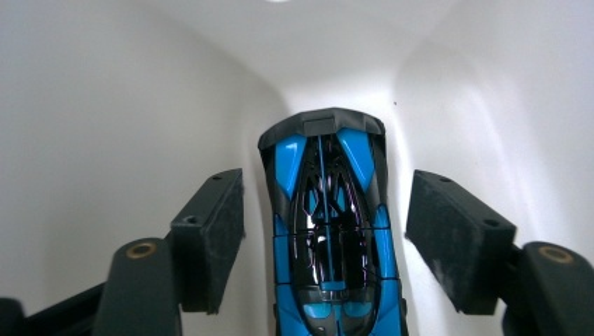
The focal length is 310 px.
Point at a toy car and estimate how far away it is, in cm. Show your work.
Pixel: (322, 147)
Endpoints: (274, 231), (388, 219)
Size in pixels = sqrt((388 - 274)^2 + (231 - 219)^2) = 115 px
Real size: about 5.9 cm
Depth = focal length * real size / size in pixels = 310 * 5.9 / 115 = 15.9 cm
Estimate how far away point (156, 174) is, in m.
0.220
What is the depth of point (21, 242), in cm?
22.8
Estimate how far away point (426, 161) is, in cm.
18.7
